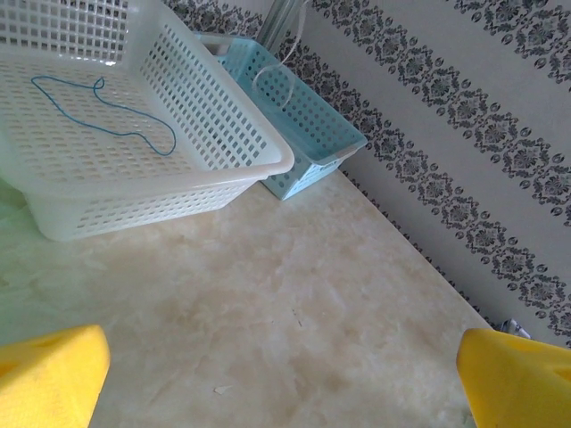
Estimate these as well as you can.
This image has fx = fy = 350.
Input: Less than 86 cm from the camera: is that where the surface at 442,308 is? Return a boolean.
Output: True
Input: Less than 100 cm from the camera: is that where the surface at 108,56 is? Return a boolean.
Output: True
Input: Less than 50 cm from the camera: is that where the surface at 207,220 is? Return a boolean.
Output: True
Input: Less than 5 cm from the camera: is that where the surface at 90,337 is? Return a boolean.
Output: False
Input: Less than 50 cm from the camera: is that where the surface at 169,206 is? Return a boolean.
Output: True
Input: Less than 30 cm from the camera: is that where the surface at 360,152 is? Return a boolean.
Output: False
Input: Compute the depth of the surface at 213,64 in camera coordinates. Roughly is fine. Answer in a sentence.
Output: The z-distance from the camera to the surface at 213,64 is 44 cm.
